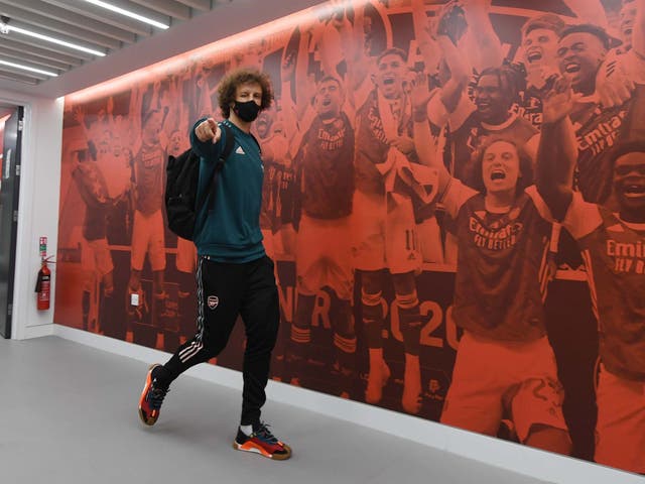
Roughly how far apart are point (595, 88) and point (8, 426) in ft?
10.6

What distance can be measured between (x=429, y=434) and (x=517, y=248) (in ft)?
3.35

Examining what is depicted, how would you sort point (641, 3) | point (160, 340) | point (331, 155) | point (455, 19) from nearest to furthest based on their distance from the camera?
1. point (641, 3)
2. point (455, 19)
3. point (331, 155)
4. point (160, 340)

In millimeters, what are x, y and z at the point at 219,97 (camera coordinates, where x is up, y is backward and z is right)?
(728, -2305, -520)

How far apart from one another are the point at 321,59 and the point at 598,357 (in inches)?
85.0

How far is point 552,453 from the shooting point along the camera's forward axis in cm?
198

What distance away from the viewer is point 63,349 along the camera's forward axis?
4160 millimetres

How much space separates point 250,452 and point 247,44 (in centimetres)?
259

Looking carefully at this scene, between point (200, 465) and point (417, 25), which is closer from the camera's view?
point (200, 465)

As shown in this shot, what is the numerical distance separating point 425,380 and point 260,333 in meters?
0.88

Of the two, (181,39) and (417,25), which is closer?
(417,25)

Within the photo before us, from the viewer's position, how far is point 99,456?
6.84ft

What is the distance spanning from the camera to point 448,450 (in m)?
2.24

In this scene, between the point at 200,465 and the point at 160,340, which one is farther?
the point at 160,340

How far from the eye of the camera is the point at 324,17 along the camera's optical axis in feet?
9.13

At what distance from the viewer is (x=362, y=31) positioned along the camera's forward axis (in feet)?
8.59

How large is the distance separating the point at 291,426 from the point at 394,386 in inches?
24.0

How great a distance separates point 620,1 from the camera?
186cm

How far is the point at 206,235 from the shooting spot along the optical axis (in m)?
2.19

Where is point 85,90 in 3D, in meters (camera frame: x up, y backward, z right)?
(1.50, -4.53, -2.35)

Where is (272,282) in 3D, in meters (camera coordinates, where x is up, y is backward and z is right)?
(-0.20, -2.28, -0.25)

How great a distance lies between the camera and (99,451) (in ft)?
7.01

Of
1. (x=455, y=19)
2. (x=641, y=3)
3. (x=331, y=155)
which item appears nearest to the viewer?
(x=641, y=3)
